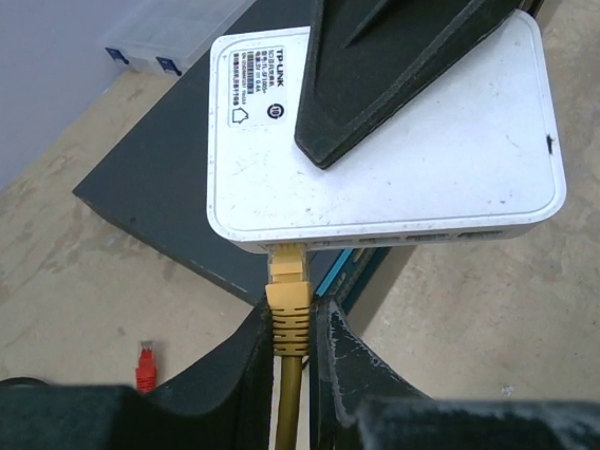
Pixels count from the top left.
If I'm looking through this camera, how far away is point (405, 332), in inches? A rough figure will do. 11 in
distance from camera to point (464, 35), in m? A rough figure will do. 0.12 m
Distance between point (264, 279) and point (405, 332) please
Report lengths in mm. 96 mm
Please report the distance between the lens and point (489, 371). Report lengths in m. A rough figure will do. 0.25 m
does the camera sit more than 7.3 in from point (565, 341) yes
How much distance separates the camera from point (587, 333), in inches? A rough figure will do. 10 in
